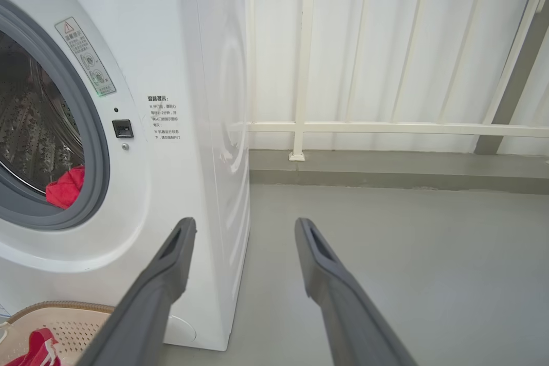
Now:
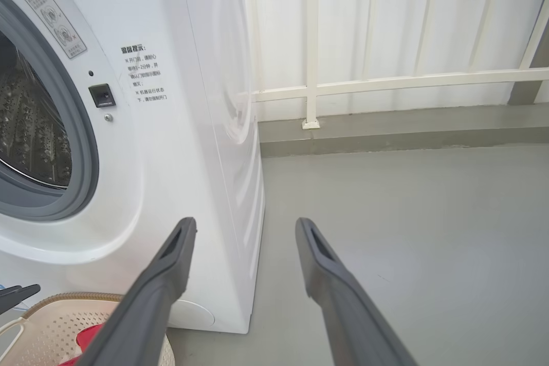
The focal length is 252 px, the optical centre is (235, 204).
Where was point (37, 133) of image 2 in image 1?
[39, 144]
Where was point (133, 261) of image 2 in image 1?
[127, 274]
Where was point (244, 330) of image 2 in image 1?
[223, 348]
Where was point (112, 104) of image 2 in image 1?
[130, 136]
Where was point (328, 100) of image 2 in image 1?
[314, 136]
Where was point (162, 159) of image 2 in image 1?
[169, 186]
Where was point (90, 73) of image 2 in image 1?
[115, 110]
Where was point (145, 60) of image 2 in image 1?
[166, 108]
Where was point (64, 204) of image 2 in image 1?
[69, 216]
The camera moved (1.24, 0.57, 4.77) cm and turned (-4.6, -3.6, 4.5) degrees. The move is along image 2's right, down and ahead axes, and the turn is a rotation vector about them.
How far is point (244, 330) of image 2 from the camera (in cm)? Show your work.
Match in image 1: (223, 348)
Lens distortion: small
Without the rotation = (223, 348) rotated by (4.6, 3.6, -4.5) degrees = (249, 322)
Disparity in y = 322 − 330 = -8 px, too small to triangulate
Depth ≈ 48.5 cm
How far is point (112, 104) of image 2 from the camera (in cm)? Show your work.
Match in image 1: (130, 136)
Lens distortion: small
Without the rotation = (130, 136) rotated by (4.6, 3.6, -4.5) degrees = (140, 124)
Disparity in x = 140 − 112 = 28 px
Pixels from centre = 140 − 235 = -95 px
Depth = (focal length × move right − pixels from centre × move ahead) / disparity = (252 × 1.24 − (-95) × 4.77) / 28 = (312.48 − (-453.15)) / 28 = 765.63 / 28 = 27.3 cm
